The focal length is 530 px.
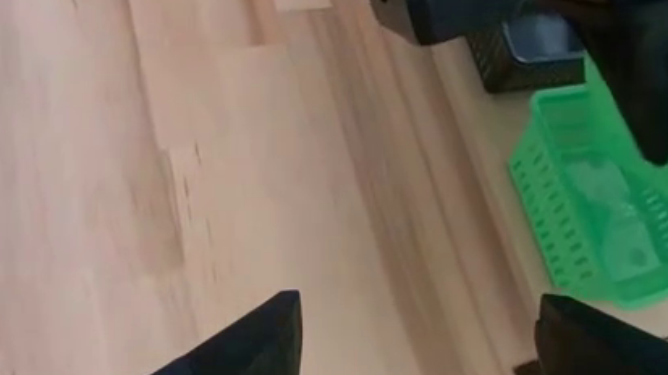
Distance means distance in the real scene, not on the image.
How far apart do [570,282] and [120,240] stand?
0.794ft

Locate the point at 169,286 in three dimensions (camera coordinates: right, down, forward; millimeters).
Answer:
(-89, 54, 289)

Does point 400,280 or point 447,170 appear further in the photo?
point 447,170

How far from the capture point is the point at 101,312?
0.913 feet

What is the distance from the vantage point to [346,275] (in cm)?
30.9

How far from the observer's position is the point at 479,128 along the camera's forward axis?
0.314m

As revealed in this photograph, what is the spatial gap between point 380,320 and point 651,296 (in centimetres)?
14.3

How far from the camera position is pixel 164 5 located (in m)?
0.359

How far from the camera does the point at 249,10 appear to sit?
1.216 feet

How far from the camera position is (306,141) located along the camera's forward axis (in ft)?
1.111

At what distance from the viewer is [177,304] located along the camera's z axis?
11.28 inches

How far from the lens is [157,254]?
0.968 feet

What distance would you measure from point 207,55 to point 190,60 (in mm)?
12

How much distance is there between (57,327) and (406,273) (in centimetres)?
19.1

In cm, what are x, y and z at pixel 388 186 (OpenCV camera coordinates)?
(3.6, 0.0, 33.7)

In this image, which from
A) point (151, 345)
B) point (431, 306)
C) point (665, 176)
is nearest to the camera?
point (665, 176)

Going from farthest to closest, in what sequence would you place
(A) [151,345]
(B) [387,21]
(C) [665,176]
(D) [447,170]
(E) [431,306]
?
1. (D) [447,170]
2. (E) [431,306]
3. (A) [151,345]
4. (C) [665,176]
5. (B) [387,21]

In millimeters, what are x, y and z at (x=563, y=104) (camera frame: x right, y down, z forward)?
(119, -43, 266)

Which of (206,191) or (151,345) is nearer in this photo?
(151,345)

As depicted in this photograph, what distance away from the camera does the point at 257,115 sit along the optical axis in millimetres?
340

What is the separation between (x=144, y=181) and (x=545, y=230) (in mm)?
226

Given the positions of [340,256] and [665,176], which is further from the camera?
[340,256]

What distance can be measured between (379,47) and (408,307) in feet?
0.610
